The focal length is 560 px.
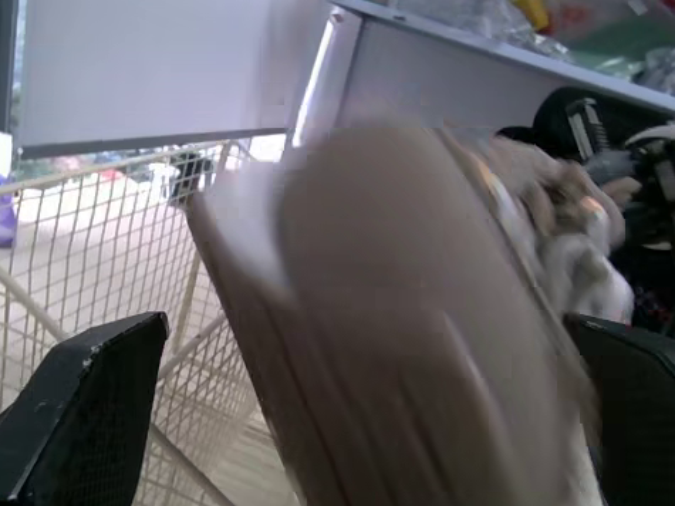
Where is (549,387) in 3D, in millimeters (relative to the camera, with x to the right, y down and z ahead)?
(32, 20, 84)

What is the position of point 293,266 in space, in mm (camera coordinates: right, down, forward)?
(-7, 2, 81)

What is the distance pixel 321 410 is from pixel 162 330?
0.035m

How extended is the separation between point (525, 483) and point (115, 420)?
0.186ft

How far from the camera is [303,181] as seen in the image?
0.289 ft

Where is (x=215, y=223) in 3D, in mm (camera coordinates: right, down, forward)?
(-20, -5, 88)

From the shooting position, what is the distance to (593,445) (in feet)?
0.276

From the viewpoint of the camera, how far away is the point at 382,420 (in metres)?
0.072

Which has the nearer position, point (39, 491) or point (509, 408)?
point (39, 491)

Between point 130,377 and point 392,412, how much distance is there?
0.039m

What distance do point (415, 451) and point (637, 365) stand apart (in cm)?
3.4

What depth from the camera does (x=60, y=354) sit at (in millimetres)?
73

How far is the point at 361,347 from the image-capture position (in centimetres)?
7.4

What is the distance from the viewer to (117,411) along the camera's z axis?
7.5 cm

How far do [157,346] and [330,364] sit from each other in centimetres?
3.3

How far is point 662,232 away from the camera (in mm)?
282

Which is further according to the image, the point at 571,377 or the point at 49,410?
the point at 571,377

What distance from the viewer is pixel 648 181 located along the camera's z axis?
284 mm

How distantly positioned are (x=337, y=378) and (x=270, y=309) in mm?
15

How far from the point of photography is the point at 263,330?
81 mm
